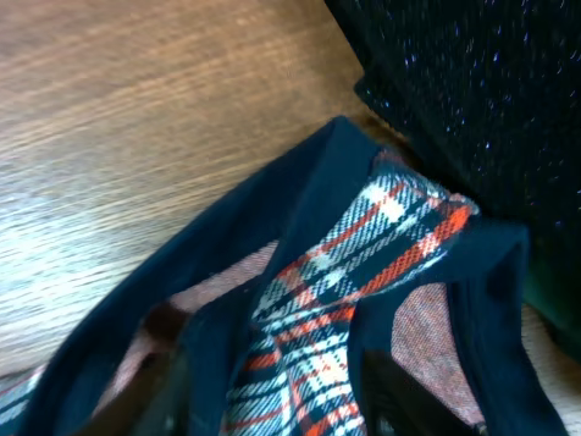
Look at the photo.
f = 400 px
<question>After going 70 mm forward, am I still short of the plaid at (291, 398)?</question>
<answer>no</answer>
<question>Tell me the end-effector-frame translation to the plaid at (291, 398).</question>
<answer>right by 3 mm, down by 59 mm and forward by 41 mm</answer>
